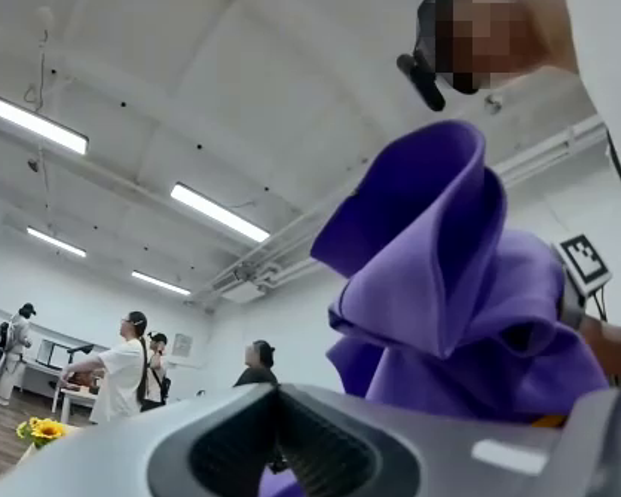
The spot at x=189, y=137 appears at a camera distance of 232 centimetres.
The spot at x=190, y=214 appears at a camera distance of 312 centimetres.
The spot at x=186, y=152 appears at a camera distance of 248 centimetres.
The spot at x=244, y=171 appears at a camera distance of 280 centimetres.
The spot at x=100, y=346 appears at a camera distance of 309 centimetres.
